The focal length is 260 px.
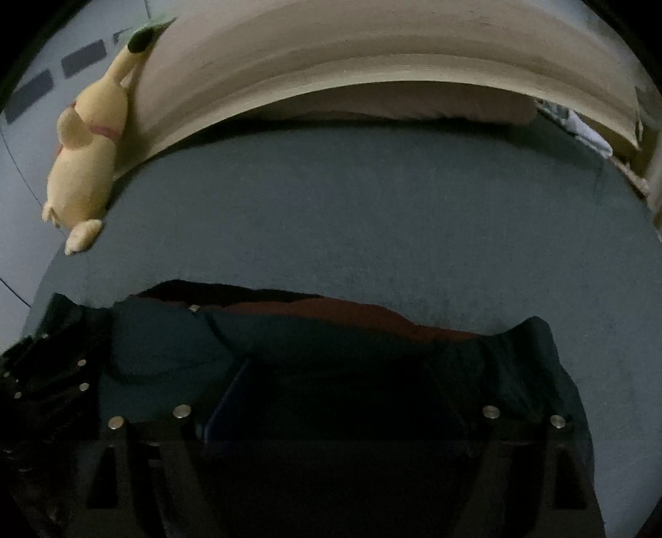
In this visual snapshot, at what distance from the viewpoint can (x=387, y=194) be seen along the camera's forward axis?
228mm

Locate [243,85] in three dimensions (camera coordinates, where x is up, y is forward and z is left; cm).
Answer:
(29.4, 26.0, 13.4)

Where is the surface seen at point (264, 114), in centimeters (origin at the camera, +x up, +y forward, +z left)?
(28.2, 32.7, 11.7)

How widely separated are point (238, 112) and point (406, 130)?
0.837ft

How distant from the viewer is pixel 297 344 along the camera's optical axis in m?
0.13

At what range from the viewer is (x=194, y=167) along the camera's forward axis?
307 mm

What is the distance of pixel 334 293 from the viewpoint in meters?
0.18

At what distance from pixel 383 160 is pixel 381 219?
0.10m

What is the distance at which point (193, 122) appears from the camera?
0.31 meters

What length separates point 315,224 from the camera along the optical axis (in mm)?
212

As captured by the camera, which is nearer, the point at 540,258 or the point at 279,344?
the point at 279,344

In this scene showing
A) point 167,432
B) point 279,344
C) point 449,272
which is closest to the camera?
point 167,432

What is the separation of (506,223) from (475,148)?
0.16 metres

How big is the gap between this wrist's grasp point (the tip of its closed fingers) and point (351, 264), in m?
0.08

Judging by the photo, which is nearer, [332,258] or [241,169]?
[332,258]

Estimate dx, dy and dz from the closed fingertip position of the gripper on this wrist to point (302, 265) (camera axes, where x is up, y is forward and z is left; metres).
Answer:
(0.054, 0.060, 0.027)

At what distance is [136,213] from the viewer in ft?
0.87

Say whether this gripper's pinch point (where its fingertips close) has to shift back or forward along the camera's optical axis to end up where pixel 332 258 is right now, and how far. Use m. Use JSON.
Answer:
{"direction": "forward", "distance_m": 0.062}

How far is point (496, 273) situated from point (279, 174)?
0.796 ft

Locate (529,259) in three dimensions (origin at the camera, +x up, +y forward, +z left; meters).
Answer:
(0.027, 0.178, -0.172)

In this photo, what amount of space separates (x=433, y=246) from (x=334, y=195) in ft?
0.34

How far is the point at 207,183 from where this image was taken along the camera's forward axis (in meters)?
0.27

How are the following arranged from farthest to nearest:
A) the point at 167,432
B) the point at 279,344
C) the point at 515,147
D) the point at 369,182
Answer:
the point at 515,147
the point at 369,182
the point at 279,344
the point at 167,432

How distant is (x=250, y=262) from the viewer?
7.69 inches

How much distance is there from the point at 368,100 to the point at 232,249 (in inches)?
11.08

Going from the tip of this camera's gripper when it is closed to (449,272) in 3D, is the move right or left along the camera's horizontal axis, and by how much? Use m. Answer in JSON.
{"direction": "right", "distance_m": 0.083}

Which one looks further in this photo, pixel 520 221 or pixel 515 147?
pixel 515 147
